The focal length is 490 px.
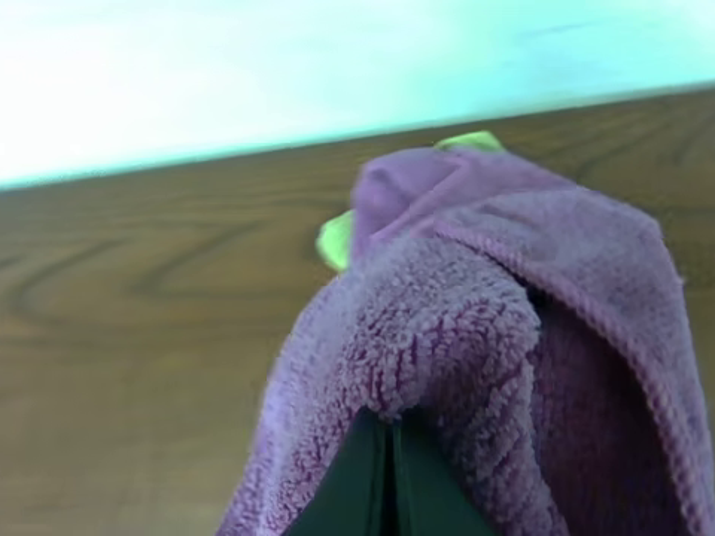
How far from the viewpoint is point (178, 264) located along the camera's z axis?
382mm

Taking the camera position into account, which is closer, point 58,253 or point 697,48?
point 697,48

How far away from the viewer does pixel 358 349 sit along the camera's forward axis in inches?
3.63

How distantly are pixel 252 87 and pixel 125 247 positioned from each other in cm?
16.3

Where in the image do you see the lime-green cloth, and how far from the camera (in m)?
(337, 237), 0.346 m

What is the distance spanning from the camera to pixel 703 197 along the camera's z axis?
332 millimetres

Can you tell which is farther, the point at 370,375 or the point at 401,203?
the point at 401,203

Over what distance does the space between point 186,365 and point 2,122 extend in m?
0.246

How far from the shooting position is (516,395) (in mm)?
86

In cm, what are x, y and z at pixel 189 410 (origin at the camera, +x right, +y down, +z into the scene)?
(-11.6, 9.8, 34.0)

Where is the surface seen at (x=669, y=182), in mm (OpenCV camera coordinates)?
(228, -63, 339)

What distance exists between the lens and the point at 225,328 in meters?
0.357

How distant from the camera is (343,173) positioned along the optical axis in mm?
387

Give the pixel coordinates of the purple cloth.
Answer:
(507, 298)

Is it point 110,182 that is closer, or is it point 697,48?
point 697,48

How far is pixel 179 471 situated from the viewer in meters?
0.327

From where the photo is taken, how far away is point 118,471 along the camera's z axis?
1.095 feet

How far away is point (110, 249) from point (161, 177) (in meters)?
0.072

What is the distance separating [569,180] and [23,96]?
41.1 centimetres
